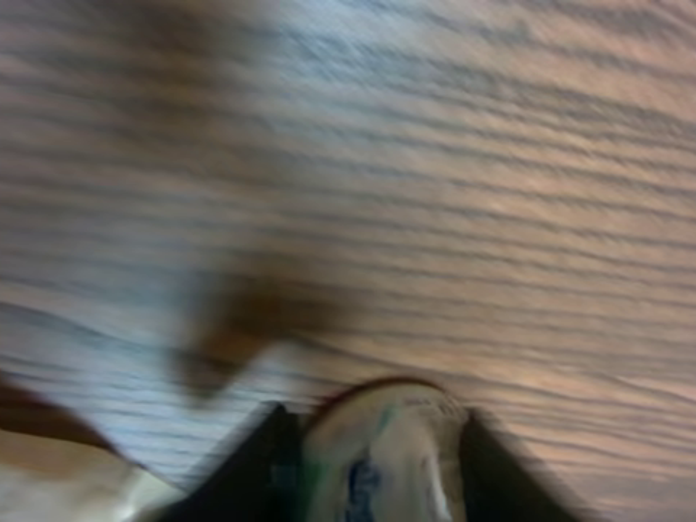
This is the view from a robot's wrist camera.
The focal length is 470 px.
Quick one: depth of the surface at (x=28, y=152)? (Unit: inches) Approximately 4.4 in
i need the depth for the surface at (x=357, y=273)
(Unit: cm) Approximately 14.3 cm
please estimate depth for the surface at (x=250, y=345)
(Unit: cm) Approximately 14.4 cm
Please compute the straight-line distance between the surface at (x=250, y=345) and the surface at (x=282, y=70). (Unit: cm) Approximately 7.9 cm
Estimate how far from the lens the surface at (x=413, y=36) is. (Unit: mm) Approximately 121 mm
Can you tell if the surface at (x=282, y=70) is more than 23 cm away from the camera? Nope
